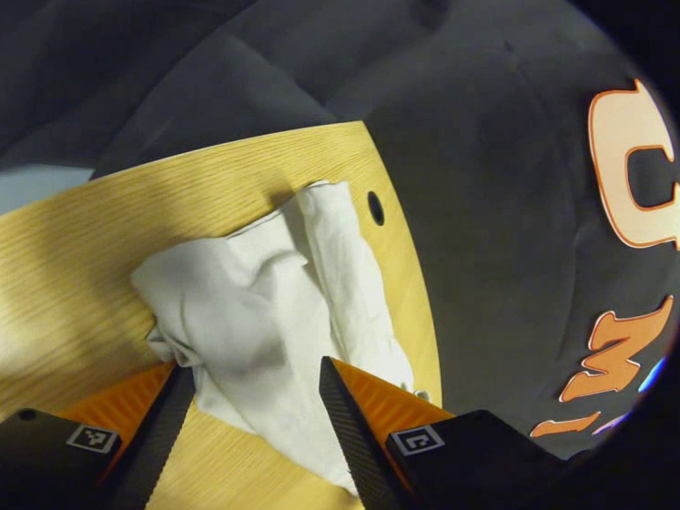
Input: Find how much deeper pixel (261,166) is than pixel (185,391) in this image.
Output: 10.7cm
Input: In this picture, how far from the camera is pixel (449,234)?
Output: 48.9cm
Input: What's the depth to pixel (403,88)?
Output: 36.6cm
Input: Which is farther away in this picture, pixel (251,231) or pixel (468,180)?
Output: Pixel (468,180)
Input: Range to pixel (111,394)?
Output: 7.5cm
Input: How far does pixel (185,391) sit from pixel (449,234)?
Output: 47.5cm
